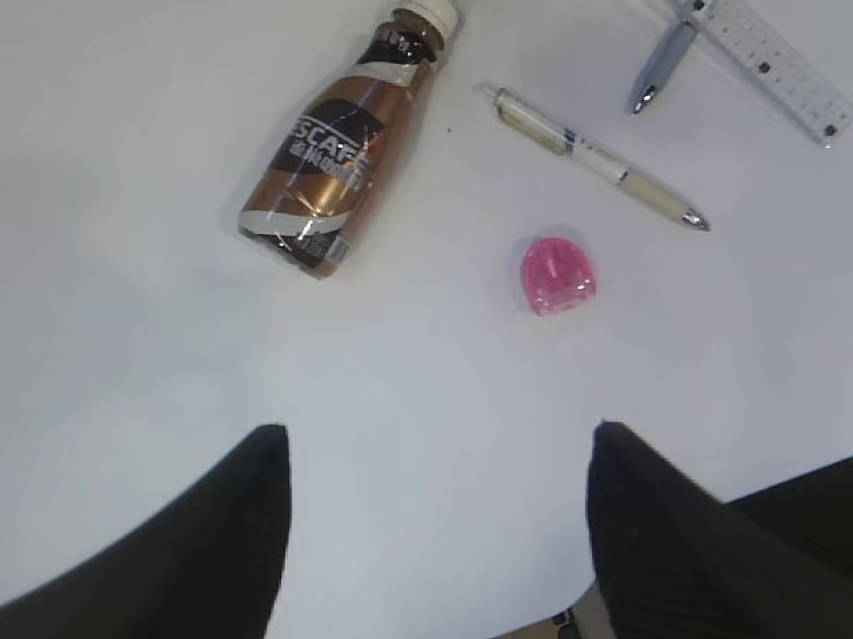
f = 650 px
| wrist-cam gripper alignment to the pen located at (516, 113) | right 1.8 in, then up 1.4 in |
| side offset from the jaws to the pink translucent pencil sharpener | right 2.6 in |
| horizontal and vertical end effector correction for the ruler | right 7.2 in, then up 2.5 in |
| fingertips to the pink translucent pencil sharpener along approach axis | 9.3 in |
| forward fingertip travel left to the pen located at (516, 113) | 11.1 in |
| end effector approach distance the ruler | 11.3 in |
